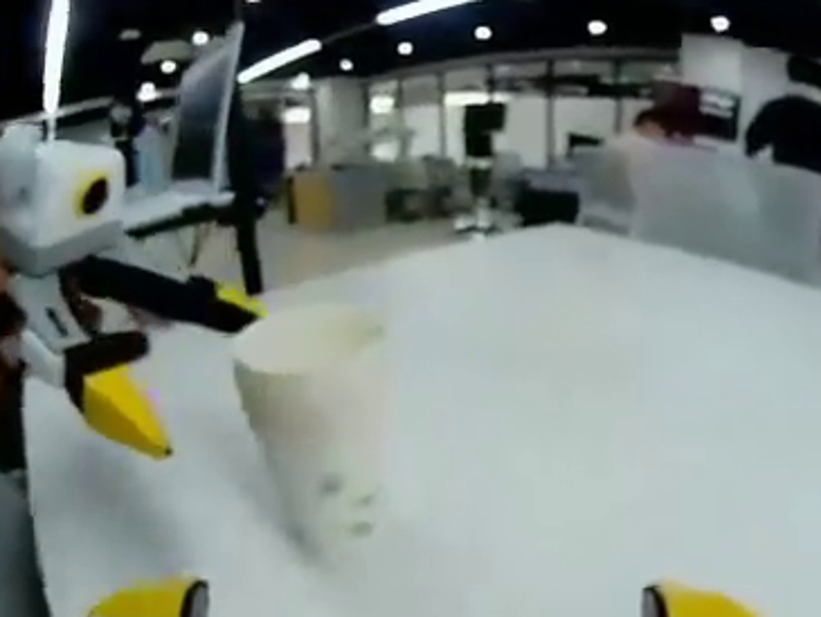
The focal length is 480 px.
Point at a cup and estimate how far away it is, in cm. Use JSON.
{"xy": [316, 413], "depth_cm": 19.1}
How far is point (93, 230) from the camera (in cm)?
21.3
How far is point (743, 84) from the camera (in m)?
3.223
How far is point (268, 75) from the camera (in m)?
5.003
